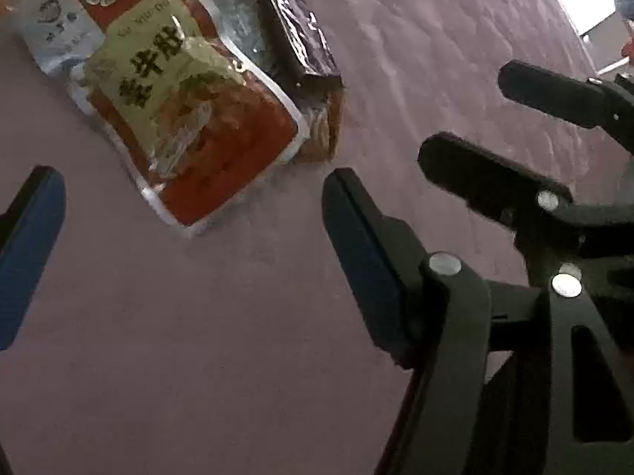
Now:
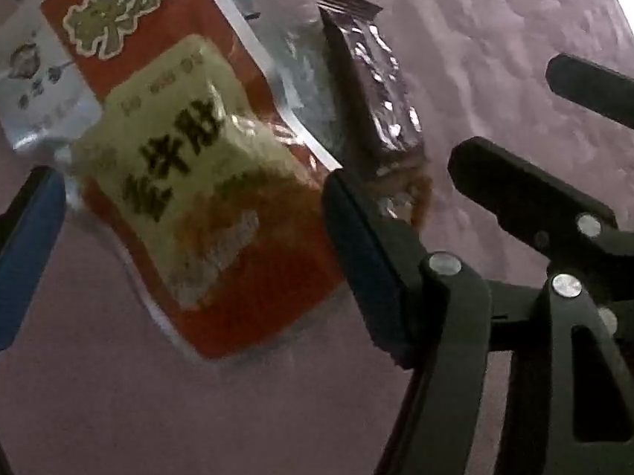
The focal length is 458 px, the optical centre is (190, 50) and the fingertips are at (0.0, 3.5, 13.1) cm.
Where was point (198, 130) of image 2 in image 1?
[167, 46]
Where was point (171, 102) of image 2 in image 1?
[150, 29]
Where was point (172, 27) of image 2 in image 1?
out of view
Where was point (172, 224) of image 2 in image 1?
[152, 110]
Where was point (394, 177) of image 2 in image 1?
[313, 93]
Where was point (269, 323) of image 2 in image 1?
[227, 189]
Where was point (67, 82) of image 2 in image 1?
[80, 21]
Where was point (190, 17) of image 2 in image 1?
out of view
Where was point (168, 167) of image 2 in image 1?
[149, 70]
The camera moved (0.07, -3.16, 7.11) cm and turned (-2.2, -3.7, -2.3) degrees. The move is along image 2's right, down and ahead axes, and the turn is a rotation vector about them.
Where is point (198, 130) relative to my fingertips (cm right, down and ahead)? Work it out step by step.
Match in image 1: (167, 46)
Lens distortion: small
With the camera's turn undone = (167, 46) rotated by (2.2, 3.7, 2.3) degrees = (197, 28)
Parallax in y = 28 - 130 = -102 px
Pixels from centre = 28 - 50 = -22 px
Depth = (focal length × move down - pixels from centre × move ahead) / parallax = (458 × (-3.16) - (-22) × 7.11) / (-102) = (-1447.28 - (-156.42)) / (-102) = -1290.86 / (-102) = 12.7 cm
Right of the camera = (x - centre x) × depth / focal length = (198 - 190) × 12.7 / 458 = 0.2 cm
Down from the camera = (y - centre y) × depth / focal length = (130 - 50) × 12.7 / 458 = 2.2 cm
Offset = (right, down, depth) - fingertips = (0.2, 2.2, 12.7) - (0.0, 3.5, 13.1) = (0.2, -1.3, -0.4) cm
Would closing now pinch that exact spot? maybe
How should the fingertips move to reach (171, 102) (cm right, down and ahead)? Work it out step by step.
Match in image 1: (150, 29)
Lens distortion: small
With the camera's turn undone = (150, 29) rotated by (2.2, 3.7, 2.3) degrees = (181, 10)
Parallax in y = 10 - 102 = -92 px
Pixels from centre = 10 - 50 = -40 px
Depth = (focal length × move down - pixels from centre × move ahead) / parallax = (458 × (-3.16) - (-40) × 7.11) / (-92) = (-1447.28 - (-284.4)) / (-92) = -1162.88 / (-92) = 12.6 cm
Right of the camera = (x - centre x) × depth / focal length = (171 - 190) × 12.6 / 458 = -0.5 cm
Down from the camera = (y - centre y) × depth / focal length = (102 - 50) × 12.6 / 458 = 1.4 cm
Offset = (right, down, depth) - fingertips = (-0.5, 1.4, 12.6) - (0.0, 3.5, 13.1) = (-0.5, -2.1, -0.5) cm
Would closing now pinch that exact spot? no
